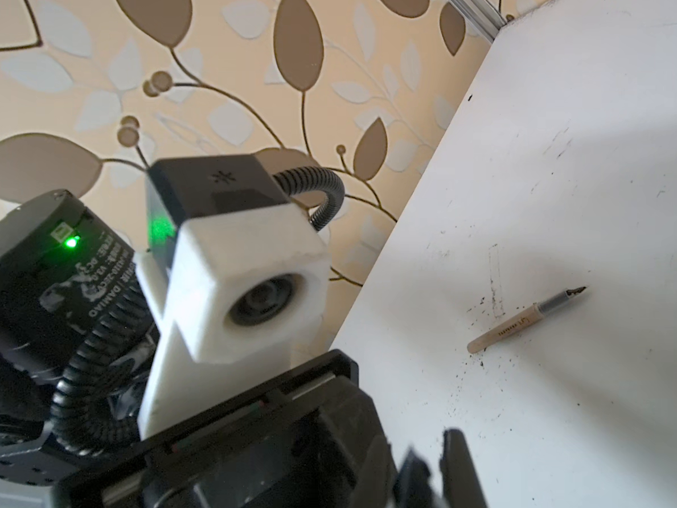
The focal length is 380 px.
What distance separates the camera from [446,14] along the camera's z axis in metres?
0.691

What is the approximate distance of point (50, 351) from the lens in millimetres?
174

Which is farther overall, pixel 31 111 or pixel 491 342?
pixel 31 111

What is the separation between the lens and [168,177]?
0.346 ft

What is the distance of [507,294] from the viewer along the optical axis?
1.106 ft

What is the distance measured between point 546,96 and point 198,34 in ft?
1.706

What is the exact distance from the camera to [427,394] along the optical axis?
380 millimetres

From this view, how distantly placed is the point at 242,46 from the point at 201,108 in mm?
112

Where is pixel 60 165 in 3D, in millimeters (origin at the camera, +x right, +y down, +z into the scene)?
(-379, -119, 625)

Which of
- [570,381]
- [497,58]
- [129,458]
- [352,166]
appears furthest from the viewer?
[352,166]

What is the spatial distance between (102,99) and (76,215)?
1.747 feet

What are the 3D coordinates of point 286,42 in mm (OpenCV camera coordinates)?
(-78, -328, 649)

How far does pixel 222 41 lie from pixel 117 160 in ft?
0.754

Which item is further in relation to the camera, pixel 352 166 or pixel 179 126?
pixel 352 166

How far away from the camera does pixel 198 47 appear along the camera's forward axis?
2.061 ft

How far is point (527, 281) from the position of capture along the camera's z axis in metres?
0.321

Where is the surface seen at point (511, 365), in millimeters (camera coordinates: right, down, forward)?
(145, 87, 298)

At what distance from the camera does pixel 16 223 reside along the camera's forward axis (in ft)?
0.603

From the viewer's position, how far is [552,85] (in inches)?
16.56

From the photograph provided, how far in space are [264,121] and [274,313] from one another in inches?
23.97

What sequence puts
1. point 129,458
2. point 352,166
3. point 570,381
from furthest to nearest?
point 352,166 > point 570,381 > point 129,458

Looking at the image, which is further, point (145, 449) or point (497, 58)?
point (497, 58)

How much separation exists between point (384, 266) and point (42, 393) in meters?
0.467
